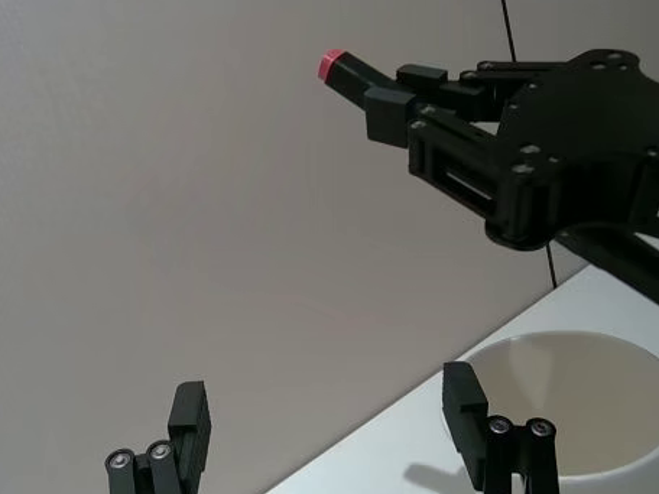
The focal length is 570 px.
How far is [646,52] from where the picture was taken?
1.716 ft

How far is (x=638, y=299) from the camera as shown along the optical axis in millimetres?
473

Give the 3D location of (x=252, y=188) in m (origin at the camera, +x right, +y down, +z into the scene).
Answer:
(-0.047, -0.036, 0.345)

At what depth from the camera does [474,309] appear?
0.466m

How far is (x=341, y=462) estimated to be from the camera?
1.308 ft

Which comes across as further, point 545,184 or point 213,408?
point 213,408

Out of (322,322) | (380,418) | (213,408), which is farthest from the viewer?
(380,418)

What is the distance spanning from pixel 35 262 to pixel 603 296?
0.428 meters

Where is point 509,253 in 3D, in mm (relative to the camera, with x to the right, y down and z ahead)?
(147, 5, 475)

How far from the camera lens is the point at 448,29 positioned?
1.311 ft

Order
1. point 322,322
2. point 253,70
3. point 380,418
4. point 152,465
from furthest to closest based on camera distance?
1. point 380,418
2. point 322,322
3. point 253,70
4. point 152,465

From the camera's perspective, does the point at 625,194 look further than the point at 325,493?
No

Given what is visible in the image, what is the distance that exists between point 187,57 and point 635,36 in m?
0.418

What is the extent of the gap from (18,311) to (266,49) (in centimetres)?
20.0

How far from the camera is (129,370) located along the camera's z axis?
1.070ft

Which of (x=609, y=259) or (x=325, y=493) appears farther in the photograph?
(x=325, y=493)

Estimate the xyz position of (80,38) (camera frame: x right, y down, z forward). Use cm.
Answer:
(-12.7, -10.6, 27.7)

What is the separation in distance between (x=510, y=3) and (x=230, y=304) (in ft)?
1.001

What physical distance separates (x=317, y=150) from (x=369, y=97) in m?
0.168

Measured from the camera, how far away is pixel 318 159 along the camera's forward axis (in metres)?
0.365

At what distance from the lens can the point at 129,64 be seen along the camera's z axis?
29.2cm

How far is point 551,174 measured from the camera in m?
0.148

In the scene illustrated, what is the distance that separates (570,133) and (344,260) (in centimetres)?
24.2
